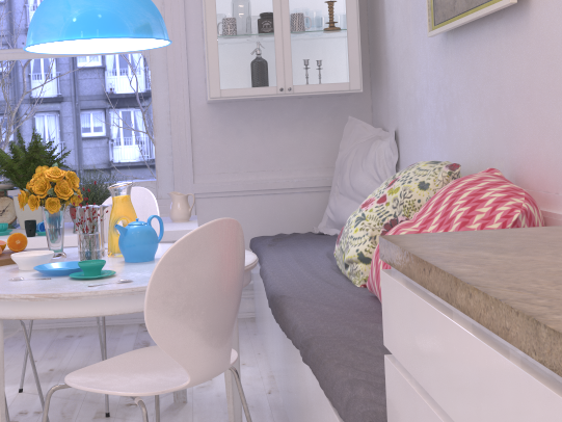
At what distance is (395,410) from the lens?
68.5 inches

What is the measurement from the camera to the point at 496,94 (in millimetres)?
3205

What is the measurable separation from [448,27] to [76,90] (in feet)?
18.3

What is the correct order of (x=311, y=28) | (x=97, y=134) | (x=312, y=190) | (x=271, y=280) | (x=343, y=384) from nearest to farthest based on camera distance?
1. (x=343, y=384)
2. (x=271, y=280)
3. (x=311, y=28)
4. (x=312, y=190)
5. (x=97, y=134)

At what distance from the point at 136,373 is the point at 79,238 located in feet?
2.71

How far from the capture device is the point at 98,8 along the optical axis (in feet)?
10.5

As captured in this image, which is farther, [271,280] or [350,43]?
[350,43]

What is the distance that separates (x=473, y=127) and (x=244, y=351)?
1.66 meters

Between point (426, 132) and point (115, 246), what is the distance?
158 cm

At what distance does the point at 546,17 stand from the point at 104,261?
1500 mm

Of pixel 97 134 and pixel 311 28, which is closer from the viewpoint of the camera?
pixel 311 28

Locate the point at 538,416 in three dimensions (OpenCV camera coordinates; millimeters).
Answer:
(268, 214, 1005)

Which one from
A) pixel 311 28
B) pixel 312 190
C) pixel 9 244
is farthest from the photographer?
pixel 312 190

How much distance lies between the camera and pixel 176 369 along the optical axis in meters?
2.48

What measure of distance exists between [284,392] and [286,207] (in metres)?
1.91

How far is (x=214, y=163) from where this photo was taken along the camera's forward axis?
17.3 ft

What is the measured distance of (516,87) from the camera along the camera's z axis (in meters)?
3.00

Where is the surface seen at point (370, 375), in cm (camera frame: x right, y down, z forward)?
(20, 37, 213)

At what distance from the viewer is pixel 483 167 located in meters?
3.40

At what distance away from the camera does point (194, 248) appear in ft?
7.29

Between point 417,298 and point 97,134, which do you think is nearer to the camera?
point 417,298

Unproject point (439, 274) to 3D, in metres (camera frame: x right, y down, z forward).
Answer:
(0.23, 0.09, 1.36)

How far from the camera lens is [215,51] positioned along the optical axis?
190 inches
